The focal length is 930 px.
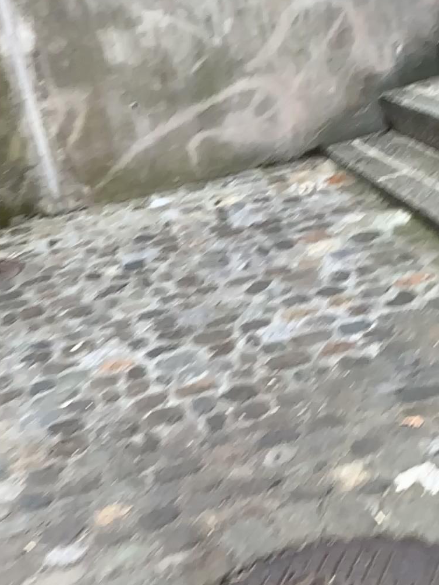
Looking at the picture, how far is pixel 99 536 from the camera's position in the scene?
1.94 meters

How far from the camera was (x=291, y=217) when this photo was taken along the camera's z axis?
323 cm

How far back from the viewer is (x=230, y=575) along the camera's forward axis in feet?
5.81

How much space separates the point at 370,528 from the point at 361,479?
0.14 meters

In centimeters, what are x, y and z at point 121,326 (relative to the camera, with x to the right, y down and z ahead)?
(-29, 10, 277)

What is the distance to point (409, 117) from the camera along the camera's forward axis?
3.71 meters

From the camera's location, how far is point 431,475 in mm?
1895

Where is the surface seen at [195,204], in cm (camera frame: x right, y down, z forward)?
(-9, -33, 353)

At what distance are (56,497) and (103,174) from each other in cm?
204

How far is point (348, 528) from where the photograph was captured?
182cm

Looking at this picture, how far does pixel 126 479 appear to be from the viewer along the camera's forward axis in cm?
209

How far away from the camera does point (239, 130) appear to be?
12.9 feet

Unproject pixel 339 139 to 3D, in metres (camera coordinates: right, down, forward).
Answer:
(0.51, -0.65, 3.93)

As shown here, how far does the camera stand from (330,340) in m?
2.46

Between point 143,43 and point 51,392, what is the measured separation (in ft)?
5.95
